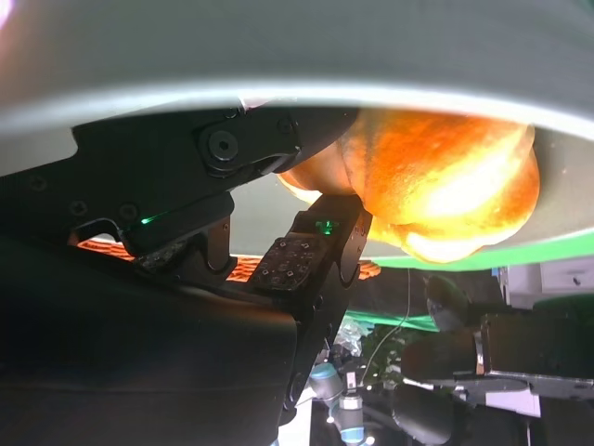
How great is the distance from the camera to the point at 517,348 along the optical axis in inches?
6.32

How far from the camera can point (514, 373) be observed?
6.20 inches

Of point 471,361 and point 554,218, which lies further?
point 471,361

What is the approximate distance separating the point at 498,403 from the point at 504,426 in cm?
1.4

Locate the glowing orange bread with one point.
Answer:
(436, 177)

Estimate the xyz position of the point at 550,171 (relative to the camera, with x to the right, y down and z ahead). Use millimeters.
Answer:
(91, -18, 130)

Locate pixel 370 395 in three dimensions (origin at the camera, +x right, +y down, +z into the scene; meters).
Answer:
(0.224, 0.564, 1.166)

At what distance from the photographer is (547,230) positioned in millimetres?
142

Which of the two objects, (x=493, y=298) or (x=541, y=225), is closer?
(x=541, y=225)

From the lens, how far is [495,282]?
42.83 inches

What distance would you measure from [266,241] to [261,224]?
11mm

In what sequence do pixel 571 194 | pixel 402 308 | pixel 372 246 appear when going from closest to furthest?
pixel 571 194 < pixel 372 246 < pixel 402 308

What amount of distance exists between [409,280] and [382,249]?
85.6 centimetres

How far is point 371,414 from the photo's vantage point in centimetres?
115.4

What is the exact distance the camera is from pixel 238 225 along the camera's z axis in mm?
223

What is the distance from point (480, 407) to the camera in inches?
7.35

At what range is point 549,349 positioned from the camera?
158mm

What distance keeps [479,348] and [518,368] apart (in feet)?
0.056
